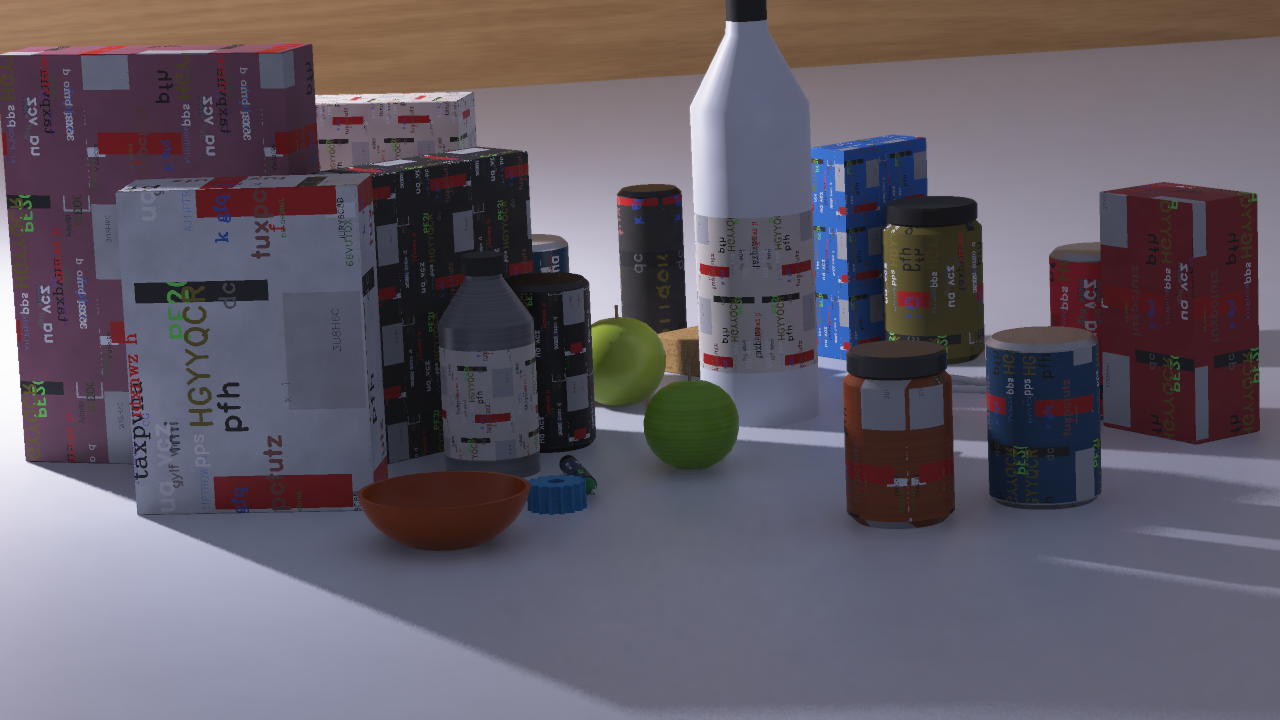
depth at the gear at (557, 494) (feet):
8.1
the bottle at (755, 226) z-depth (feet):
8.9
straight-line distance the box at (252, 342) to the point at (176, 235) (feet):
0.3
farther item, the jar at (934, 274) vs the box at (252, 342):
jar
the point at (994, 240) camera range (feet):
11.7
